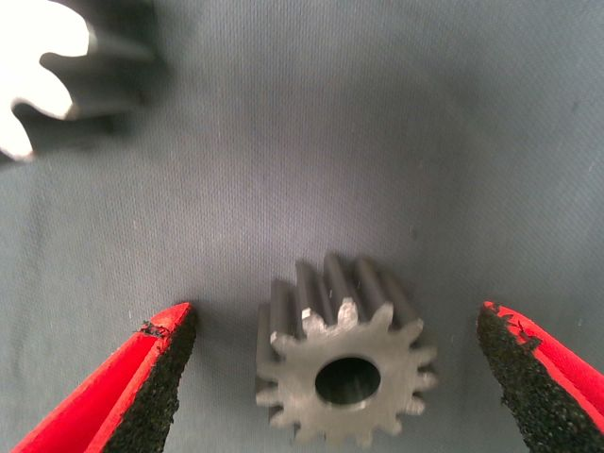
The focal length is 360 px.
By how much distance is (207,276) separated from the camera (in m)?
0.096

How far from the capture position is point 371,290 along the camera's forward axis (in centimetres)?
8.4

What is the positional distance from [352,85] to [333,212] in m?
0.031

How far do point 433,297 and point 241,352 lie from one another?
0.057m

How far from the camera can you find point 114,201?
0.286 ft

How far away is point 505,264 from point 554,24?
60 millimetres

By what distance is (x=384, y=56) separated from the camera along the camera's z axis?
8.1 cm

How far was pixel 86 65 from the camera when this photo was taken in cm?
6.0

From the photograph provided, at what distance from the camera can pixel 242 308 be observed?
0.099m

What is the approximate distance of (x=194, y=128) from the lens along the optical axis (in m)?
0.083

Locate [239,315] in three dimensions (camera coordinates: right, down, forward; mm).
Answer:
(-19, 26, 100)

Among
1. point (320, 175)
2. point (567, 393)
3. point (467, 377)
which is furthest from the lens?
point (467, 377)

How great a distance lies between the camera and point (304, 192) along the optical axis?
0.090m

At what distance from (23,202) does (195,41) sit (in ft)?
0.183

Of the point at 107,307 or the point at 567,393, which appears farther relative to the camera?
the point at 107,307

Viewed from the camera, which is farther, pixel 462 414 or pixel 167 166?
pixel 462 414

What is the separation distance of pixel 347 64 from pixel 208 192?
4.4 centimetres

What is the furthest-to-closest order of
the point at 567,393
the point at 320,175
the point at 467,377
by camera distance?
1. the point at 467,377
2. the point at 320,175
3. the point at 567,393

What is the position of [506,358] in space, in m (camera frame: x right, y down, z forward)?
(0.048, 0.033, 0.087)

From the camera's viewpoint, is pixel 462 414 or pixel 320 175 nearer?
pixel 320 175

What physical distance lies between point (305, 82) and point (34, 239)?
7.6cm

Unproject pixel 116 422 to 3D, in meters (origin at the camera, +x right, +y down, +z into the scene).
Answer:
(-0.033, 0.034, 0.061)

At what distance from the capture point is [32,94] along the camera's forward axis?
55 millimetres
